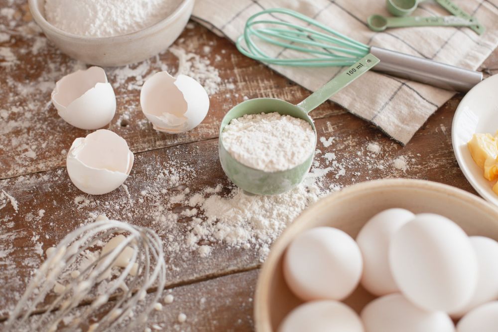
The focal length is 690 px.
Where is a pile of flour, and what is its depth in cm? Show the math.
Pixel: (269, 141)
Opposite edges: (221, 138), (314, 144)
Apparent size = sqrt((314 - 221)^2 + (144 - 138)^2) = 93 px
Actual size: about 6.7 cm
Distance = focal length * actual size / apparent size = 690 * 6.7 / 93 = 49.7 cm
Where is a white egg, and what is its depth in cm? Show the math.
Pixel: (434, 263)
Opposite edges: (412, 220), (456, 309)
Apparent size = sqrt((456 - 412)^2 + (309 - 220)^2) = 99 px
Actual size: about 5.9 cm
Distance = focal length * actual size / apparent size = 690 * 5.9 / 99 = 41.1 cm
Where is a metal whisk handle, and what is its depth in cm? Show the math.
Pixel: (426, 70)
Opposite edges: (370, 51), (478, 82)
Apparent size = sqrt((478 - 370)^2 + (82 - 51)^2) = 112 px
Actual size: about 9.4 cm
Distance = focal length * actual size / apparent size = 690 * 9.4 / 112 = 57.9 cm
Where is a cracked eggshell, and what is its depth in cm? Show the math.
Pixel: (174, 102)
Opposite edges: (140, 92), (207, 112)
Apparent size = sqrt((207 - 140)^2 + (112 - 92)^2) = 70 px
Actual size: about 5.6 cm
Distance = focal length * actual size / apparent size = 690 * 5.6 / 70 = 55.2 cm
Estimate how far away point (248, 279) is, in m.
0.48
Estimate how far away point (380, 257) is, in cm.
43.2
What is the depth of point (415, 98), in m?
0.57
